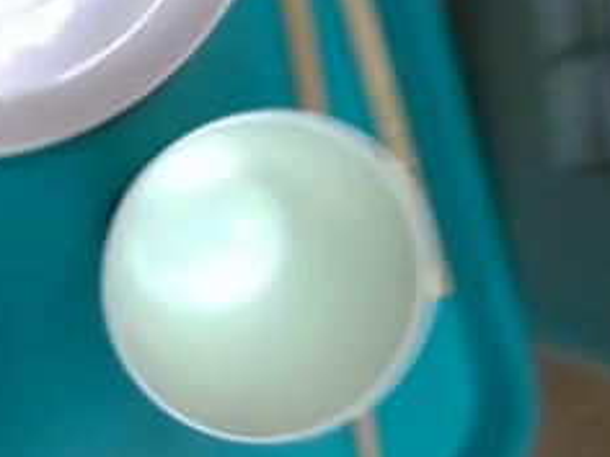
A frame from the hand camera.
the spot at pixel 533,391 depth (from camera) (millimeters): 304
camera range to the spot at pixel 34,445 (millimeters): 265
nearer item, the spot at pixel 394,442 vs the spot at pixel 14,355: spot at pixel 14,355
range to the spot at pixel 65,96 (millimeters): 250
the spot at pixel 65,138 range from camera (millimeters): 249
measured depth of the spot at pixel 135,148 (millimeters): 264
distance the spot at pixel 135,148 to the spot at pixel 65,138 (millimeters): 24
